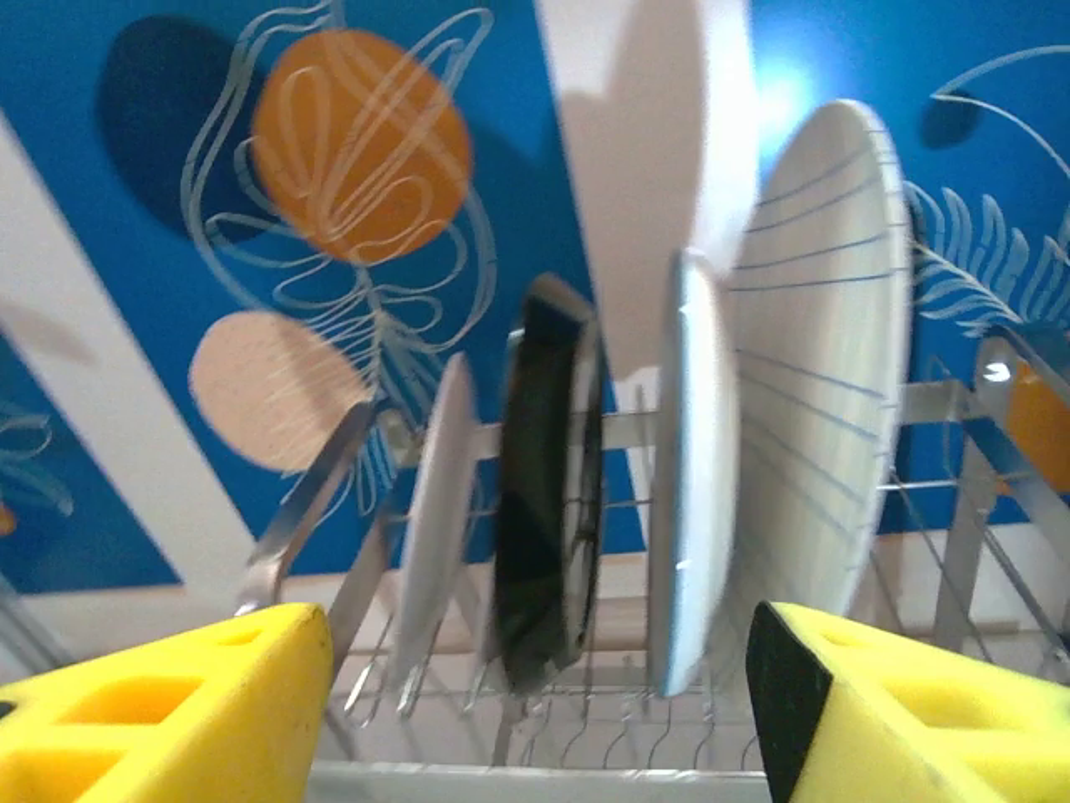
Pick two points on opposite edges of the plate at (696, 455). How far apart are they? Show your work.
Actual size ≈ 15.6 cm
Edge pixels: (681, 691), (707, 272)
Size in the image = √((707 - 681)² + (691 - 272)²) = 420 px
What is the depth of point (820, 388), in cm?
23.2
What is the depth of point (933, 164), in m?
0.425
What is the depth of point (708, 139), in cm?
43.6
